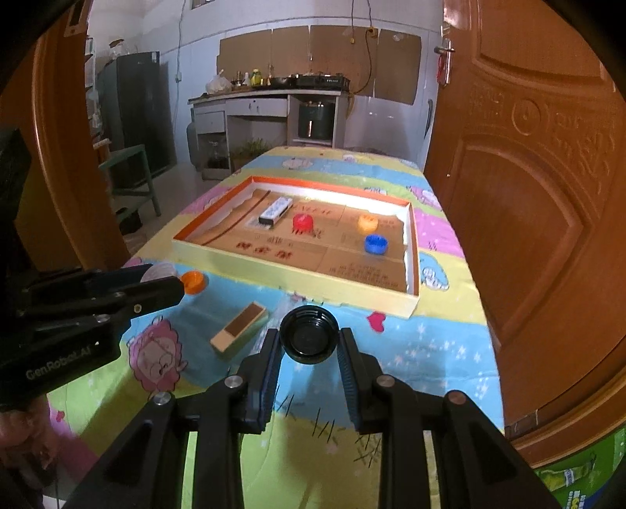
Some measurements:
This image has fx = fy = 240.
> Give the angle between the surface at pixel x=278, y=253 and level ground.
Approx. 11°.
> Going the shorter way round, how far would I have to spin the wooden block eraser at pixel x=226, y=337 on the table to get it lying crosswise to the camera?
Approx. 55°.
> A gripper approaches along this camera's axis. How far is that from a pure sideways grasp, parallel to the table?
Approx. 39°.
